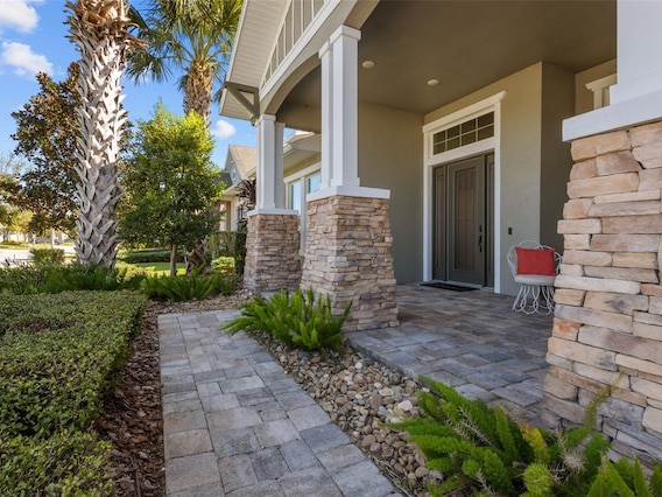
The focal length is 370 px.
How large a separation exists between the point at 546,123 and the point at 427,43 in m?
2.10

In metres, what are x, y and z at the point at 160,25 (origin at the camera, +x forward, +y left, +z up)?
(8.71, 4.10, 5.35)

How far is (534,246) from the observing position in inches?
214

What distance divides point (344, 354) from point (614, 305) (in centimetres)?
226

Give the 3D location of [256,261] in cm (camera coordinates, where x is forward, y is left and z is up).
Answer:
(647, 132, -24)

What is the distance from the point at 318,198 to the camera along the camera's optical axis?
4.32m

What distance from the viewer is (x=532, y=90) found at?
18.0ft

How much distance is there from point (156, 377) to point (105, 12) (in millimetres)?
6173

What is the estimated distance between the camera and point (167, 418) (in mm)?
2294

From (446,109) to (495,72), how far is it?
1.27 m

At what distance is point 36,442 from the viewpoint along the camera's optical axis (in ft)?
4.43

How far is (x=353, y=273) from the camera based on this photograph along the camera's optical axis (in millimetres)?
3941

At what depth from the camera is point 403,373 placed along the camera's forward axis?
2820mm

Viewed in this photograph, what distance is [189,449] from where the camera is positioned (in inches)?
76.7

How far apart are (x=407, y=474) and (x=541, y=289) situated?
446 centimetres

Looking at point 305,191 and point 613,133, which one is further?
point 305,191

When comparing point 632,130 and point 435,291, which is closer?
point 632,130

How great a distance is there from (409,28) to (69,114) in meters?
7.88

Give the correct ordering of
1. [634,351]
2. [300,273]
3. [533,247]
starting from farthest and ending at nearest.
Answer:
[300,273]
[533,247]
[634,351]

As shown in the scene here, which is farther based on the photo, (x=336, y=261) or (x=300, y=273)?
(x=300, y=273)

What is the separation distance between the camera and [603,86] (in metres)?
5.32

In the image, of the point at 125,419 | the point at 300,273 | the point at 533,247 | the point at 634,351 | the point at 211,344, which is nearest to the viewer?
the point at 634,351

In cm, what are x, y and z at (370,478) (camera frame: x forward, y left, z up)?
(171, -18, -107)
